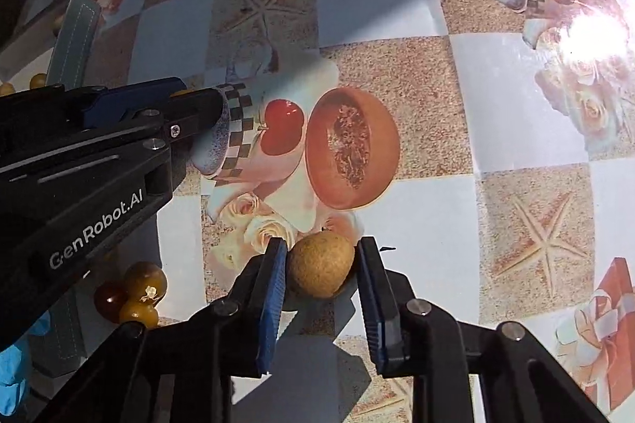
| camera depth of the tan round fruit at <320, 261> | 109 mm. |
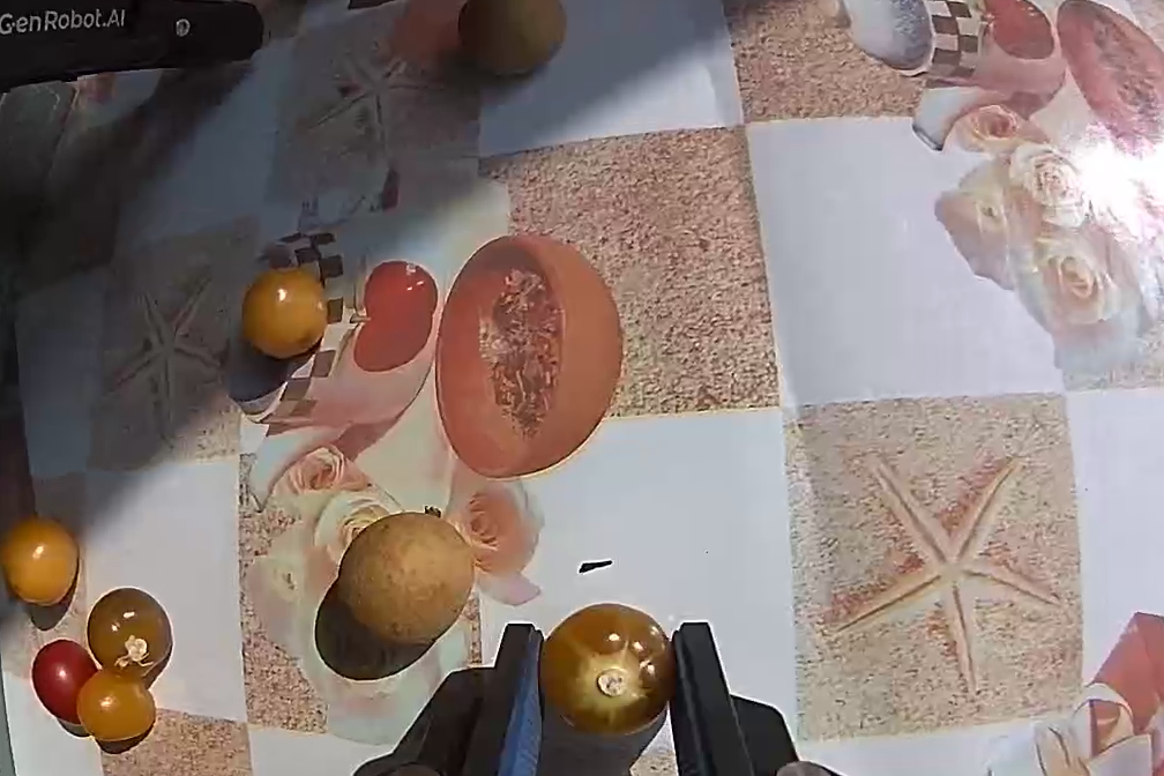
| camera depth of the red tomato at <65, 668> | 147 mm. |
